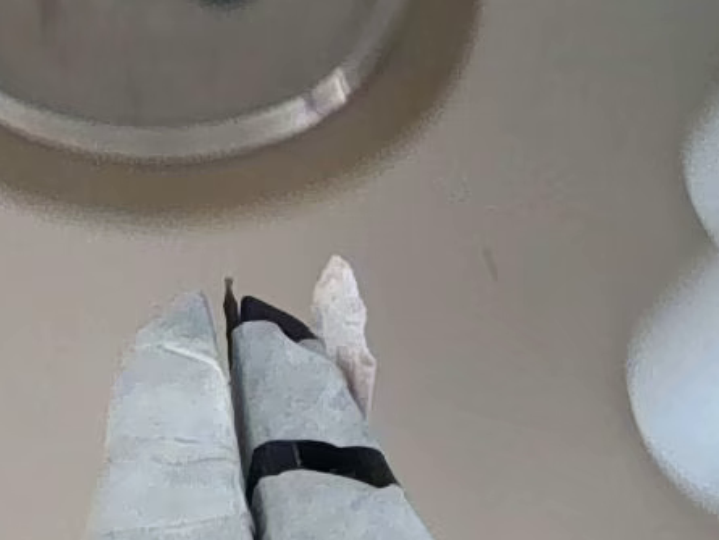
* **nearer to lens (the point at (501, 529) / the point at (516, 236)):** The point at (501, 529).
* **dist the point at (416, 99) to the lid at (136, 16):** 13.3 cm.
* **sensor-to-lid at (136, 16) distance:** 48.2 cm.
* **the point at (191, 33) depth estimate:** 48.4 cm.
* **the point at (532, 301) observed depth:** 45.8 cm.
